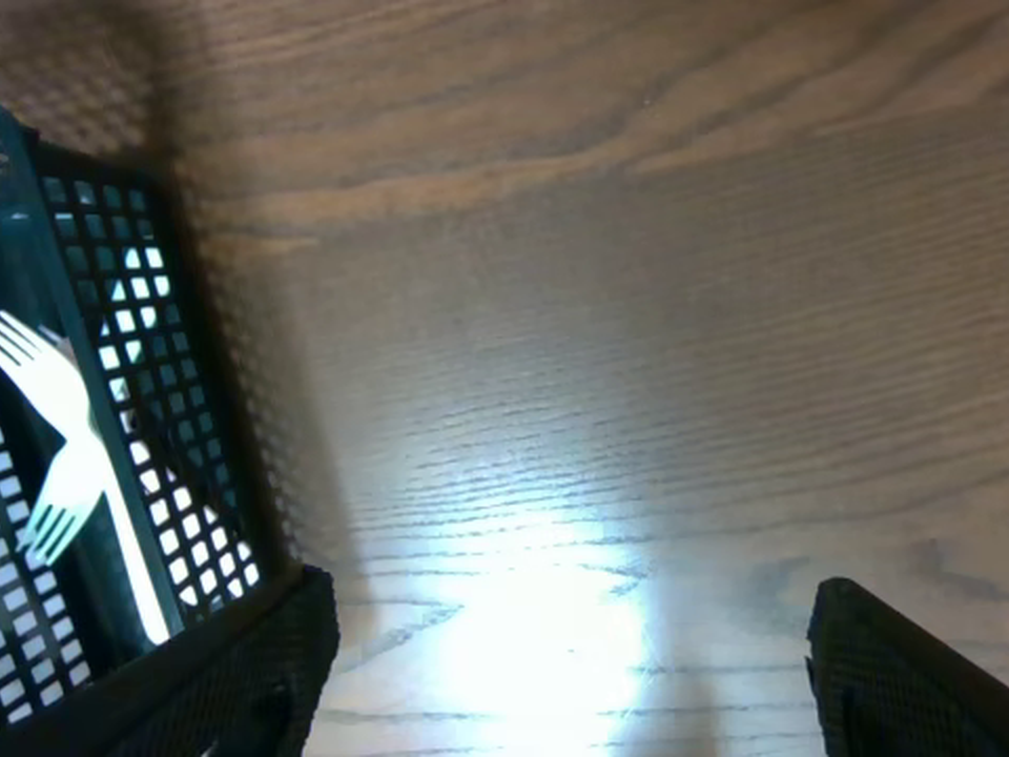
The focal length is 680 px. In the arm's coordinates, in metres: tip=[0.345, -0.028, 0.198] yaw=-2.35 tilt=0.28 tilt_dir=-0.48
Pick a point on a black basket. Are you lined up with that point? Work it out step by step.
Black basket: at (38, 230)
Where the gripper would land: (610, 378)
Offset right in the image ≈ -0.189 m
Offset up in the image ≈ 0.059 m
Image right, in the arm's axes = (cos(yaw), sin(yaw)) = (cos(-2.35), sin(-2.35)) = (-0.703, -0.711)
Image up, in the arm's axes = (-sin(yaw), cos(yaw)) = (0.711, -0.703)
Move = offset right * image right + offset up * image up = -0.189 * (-0.703, -0.711) + 0.059 * (0.711, -0.703) = (0.175, 0.093) m
Goal = tip + move = (0.345, -0.028) + (0.175, 0.093) = (0.520, 0.065) m
Distance to move = sqrt(0.175^2 + 0.093^2) = 0.198 m
Lined up (within 0.02 m)? 0.198 >= 0.02, so no
